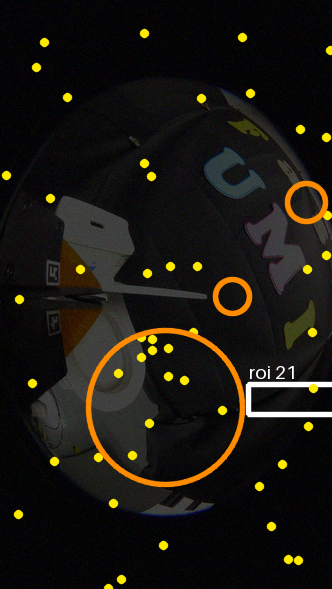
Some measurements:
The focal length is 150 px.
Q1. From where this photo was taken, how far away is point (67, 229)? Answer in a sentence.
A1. From the lens, point (67, 229) is about 307 millimetres away.

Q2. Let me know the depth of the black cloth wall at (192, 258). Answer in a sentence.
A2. The black cloth wall at (192, 258) appears at a camera distance of 663 millimetres.

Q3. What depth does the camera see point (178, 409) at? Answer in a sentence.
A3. The camera sees point (178, 409) at a depth of 863 millimetres.

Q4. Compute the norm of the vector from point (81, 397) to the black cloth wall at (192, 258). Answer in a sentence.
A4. Measured in 3D, the distance from point (81, 397) to the black cloth wall at (192, 258) is 721 millimetres.

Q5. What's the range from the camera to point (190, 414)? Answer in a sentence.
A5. Measured from the camera, point (190, 414) is 815 millimetres away.

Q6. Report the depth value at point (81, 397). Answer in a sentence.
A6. The range from the camera to point (81, 397) is 292 millimetres.

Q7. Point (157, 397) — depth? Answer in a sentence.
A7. Point (157, 397) sits 929 millimetres from the camera.

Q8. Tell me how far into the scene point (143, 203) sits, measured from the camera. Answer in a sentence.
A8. The scene depth at point (143, 203) is 730 millimetres.

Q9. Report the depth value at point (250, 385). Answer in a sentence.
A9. Looking through the camera, point (250, 385) is about 577 millimetres away.

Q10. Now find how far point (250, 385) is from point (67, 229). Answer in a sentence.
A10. In the real scene, point (67, 229) and point (250, 385) are separated by 1123 millimetres, point to point.

